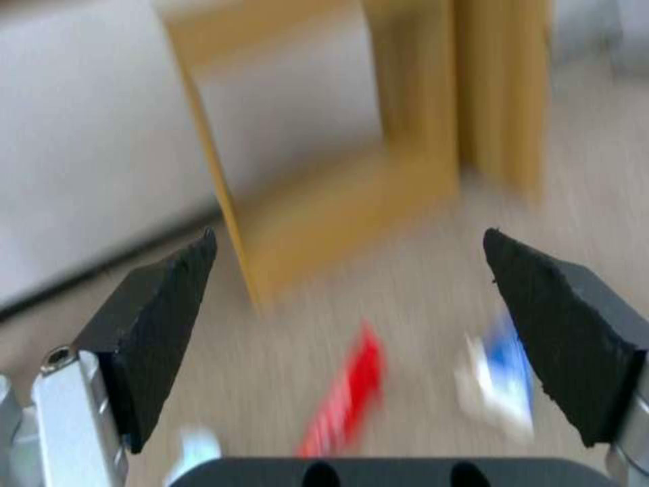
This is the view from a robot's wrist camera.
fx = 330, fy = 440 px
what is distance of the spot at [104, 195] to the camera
40.9 inches.
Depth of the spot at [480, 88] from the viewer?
31.5 inches.
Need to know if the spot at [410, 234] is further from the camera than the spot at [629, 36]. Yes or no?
No.
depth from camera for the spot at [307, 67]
44.9 inches.
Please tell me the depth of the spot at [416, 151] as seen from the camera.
37.7 inches.
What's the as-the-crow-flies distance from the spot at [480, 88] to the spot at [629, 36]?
32.6 inches.
